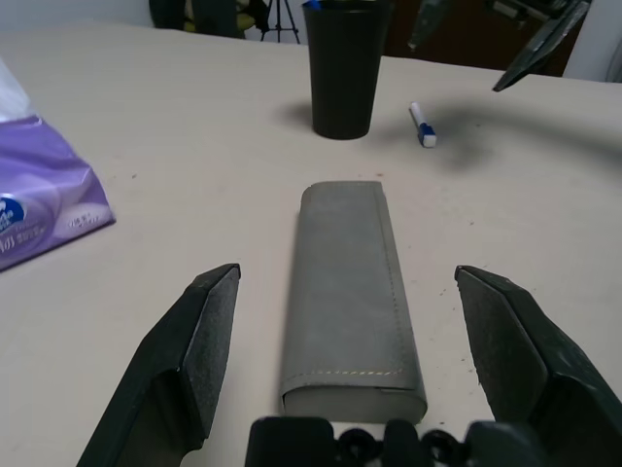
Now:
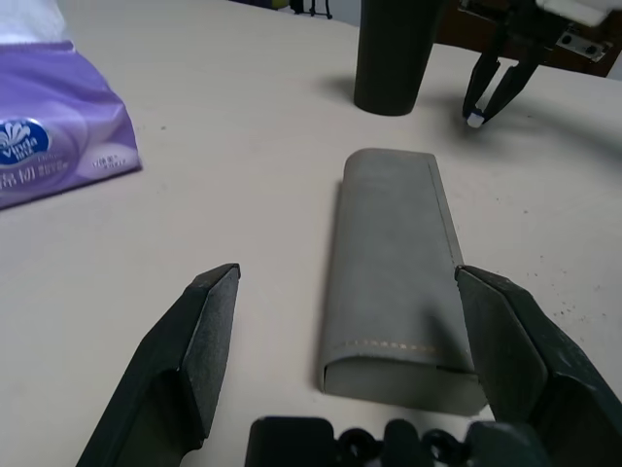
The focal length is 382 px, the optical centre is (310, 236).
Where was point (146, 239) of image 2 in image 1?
[123, 292]
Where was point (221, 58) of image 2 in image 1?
[185, 97]
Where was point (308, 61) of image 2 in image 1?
[269, 90]
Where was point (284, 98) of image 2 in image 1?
[247, 133]
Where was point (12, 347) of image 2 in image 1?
[6, 412]
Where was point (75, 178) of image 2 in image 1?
[52, 240]
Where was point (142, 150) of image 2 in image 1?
[113, 204]
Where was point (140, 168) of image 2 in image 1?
[113, 221]
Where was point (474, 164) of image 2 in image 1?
[427, 181]
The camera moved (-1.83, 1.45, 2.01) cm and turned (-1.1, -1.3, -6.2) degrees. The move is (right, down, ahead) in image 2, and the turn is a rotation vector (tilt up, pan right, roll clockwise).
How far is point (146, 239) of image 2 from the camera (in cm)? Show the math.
Match in image 1: (123, 292)
Lens distortion: small
Corrected for the turn = (123, 292) rotated by (1.1, 1.3, 6.2) degrees = (130, 264)
Shift in y = 264 - 239 = 25 px
Pixels from centre = 264 - 236 = 28 px
Depth = (focal length * move down - pixels from centre * move ahead) / shift = (382 * 1.45 - 28 * 2.01) / 25 = (553.9 - 56.28) / 25 = 497.62 / 25 = 19.9 cm
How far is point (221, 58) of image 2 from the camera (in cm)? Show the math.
Match in image 1: (185, 97)
Lens distortion: small
Corrected for the turn = (185, 97) rotated by (1.1, 1.3, 6.2) degrees = (210, 77)
Shift in y = 77 - 58 = 19 px
Pixels from centre = 77 - 236 = -159 px
Depth = (focal length * move down - pixels from centre * move ahead) / shift = (382 * 1.45 - (-159) * 2.01) / 19 = (553.9 - (-319.59)) / 19 = 873.49 / 19 = 46.0 cm
